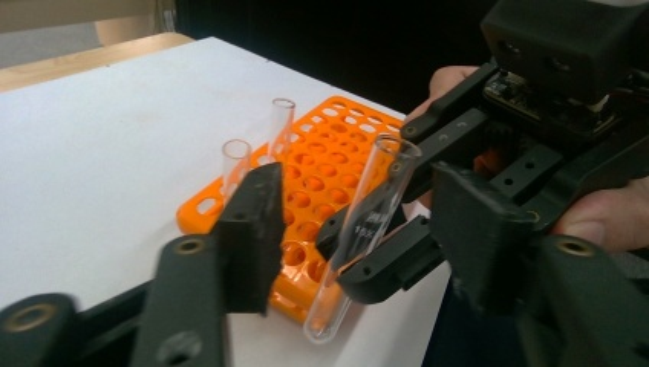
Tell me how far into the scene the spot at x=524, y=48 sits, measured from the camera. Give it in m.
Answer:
0.109 meters
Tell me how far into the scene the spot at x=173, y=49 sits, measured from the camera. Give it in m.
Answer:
0.519 meters
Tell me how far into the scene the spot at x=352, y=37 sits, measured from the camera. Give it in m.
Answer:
1.110 meters
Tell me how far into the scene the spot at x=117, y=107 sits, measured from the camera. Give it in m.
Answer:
0.381 meters
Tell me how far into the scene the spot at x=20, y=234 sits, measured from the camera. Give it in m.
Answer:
0.243 meters
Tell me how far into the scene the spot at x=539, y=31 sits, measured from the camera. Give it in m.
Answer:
0.101 meters
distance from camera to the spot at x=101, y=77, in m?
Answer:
0.425 meters
